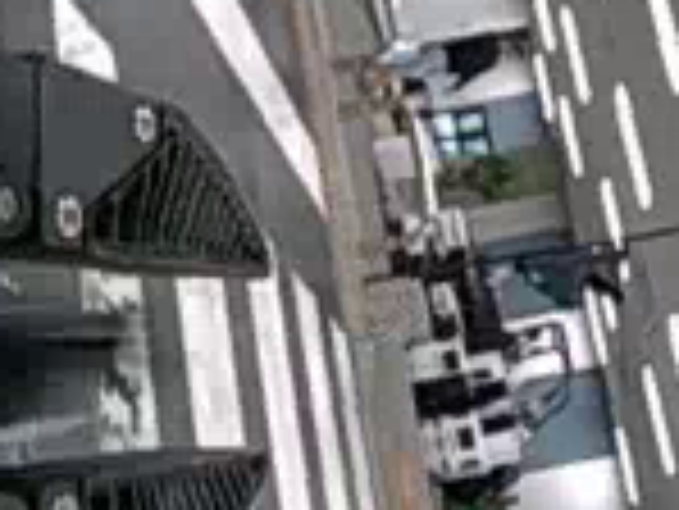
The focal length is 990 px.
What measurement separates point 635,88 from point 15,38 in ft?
20.28

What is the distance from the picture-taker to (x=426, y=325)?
6785 millimetres

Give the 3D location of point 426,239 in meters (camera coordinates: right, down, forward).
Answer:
(0.701, -0.123, 7.883)

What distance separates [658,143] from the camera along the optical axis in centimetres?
755.2

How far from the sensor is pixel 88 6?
11.133ft

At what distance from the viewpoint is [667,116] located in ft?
23.12

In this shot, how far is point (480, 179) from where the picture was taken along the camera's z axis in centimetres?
1090.6

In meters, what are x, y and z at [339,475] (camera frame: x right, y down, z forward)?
(0.009, 1.130, 5.090)

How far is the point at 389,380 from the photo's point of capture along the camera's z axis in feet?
21.73

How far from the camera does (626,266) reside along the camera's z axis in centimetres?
960.7

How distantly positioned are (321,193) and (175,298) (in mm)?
3340

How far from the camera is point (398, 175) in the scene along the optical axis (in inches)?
315.34

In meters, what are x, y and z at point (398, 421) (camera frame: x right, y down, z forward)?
(0.397, 1.096, 6.529)

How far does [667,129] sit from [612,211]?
8.051ft

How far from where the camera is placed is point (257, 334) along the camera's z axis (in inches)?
166.76
